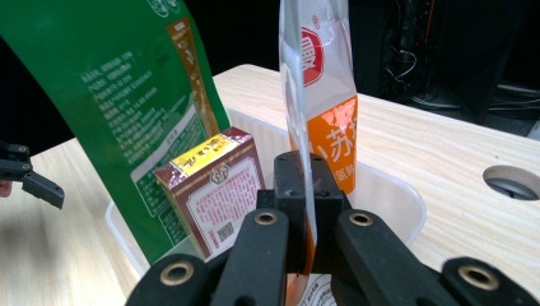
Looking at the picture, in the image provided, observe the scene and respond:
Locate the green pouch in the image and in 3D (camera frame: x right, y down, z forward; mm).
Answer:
(120, 83), at (-74, -34, 137)

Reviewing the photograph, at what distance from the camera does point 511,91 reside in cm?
171.5

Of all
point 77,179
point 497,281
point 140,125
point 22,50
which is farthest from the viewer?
point 77,179

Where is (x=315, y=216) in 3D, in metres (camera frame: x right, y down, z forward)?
(0.012, 0.017, 0.074)

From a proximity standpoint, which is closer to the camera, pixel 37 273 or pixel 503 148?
pixel 37 273

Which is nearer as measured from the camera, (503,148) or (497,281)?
(497,281)

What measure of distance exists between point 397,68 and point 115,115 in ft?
5.24

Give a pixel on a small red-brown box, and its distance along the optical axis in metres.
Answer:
(212, 191), 0.160 metres

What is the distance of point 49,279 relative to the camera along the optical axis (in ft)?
0.86

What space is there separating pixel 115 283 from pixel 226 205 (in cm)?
15.9

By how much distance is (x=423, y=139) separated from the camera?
13.39 inches

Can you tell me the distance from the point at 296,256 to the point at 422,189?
0.25 m

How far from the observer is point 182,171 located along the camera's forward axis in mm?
151

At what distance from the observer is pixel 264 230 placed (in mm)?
65

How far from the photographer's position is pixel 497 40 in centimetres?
112.1

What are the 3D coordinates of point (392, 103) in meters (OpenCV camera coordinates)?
(0.186, -0.074, 0.416)

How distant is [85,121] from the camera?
0.12 meters

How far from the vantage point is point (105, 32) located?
129 millimetres

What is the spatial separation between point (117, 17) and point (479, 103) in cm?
159.7
